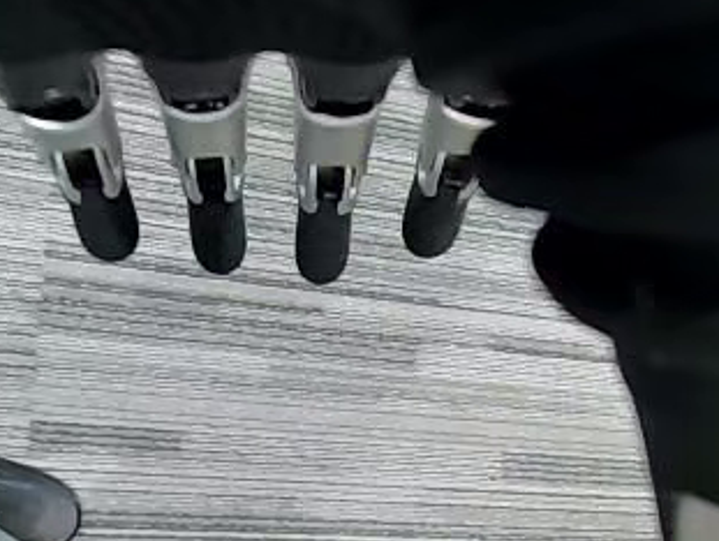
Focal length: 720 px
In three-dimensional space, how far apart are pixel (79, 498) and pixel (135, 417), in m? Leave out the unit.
0.077
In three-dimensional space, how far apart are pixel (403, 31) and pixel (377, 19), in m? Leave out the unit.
0.003
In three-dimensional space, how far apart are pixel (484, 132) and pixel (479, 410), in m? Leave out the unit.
0.610
